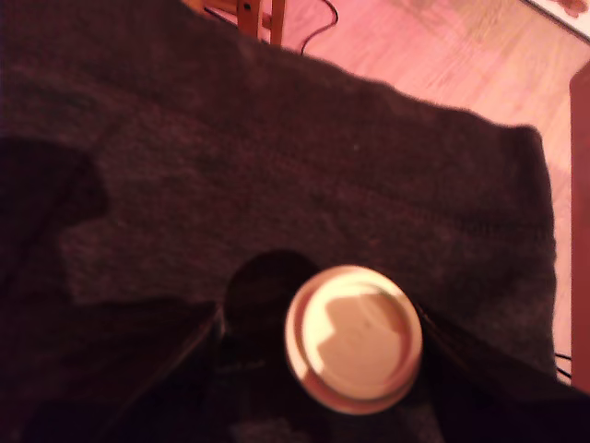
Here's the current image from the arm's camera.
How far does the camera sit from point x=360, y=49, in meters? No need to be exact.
~1.25 meters.
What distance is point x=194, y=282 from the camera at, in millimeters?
~136 millimeters.
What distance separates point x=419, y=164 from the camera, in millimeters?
~174 millimeters.
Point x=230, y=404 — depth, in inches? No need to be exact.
~5 inches.
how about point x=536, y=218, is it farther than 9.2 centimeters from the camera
Yes.
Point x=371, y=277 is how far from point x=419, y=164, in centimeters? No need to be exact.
~8 centimeters.
